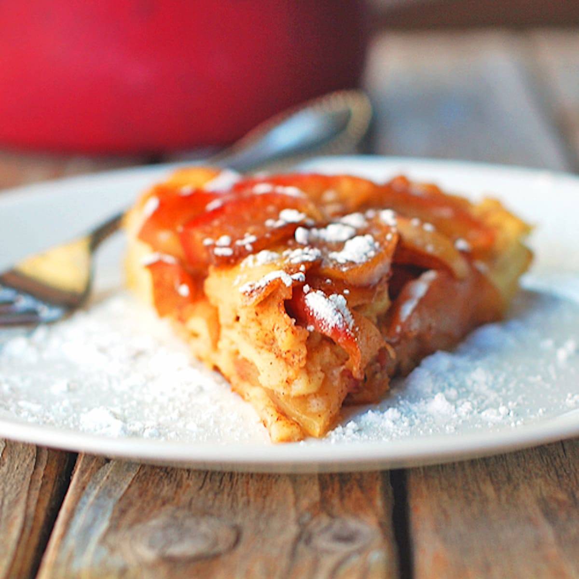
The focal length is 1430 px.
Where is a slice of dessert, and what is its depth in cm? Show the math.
Pixel: (319, 281)
Opposite edges: (128, 278), (516, 283)
Span in pixels = sqrt((516 - 128)^2 + (283 - 278)^2) = 388 px
Actual span ≈ 10.1 cm
Distance = focal length * actual span / span in pixels = 1430 * 10.1 / 388 = 37.2 cm
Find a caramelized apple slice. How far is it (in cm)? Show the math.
Pixel: (320, 189)
Opposite edges: (235, 183), (376, 196)
Span in pixels = sqrt((376 - 235)^2 + (196 - 183)^2) = 142 px
Actual span ≈ 3.9 cm
Distance = focal length * actual span / span in pixels = 1430 * 3.9 / 142 = 39.3 cm
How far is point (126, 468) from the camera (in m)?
0.326
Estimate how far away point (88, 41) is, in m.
0.537
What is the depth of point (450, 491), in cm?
31.8
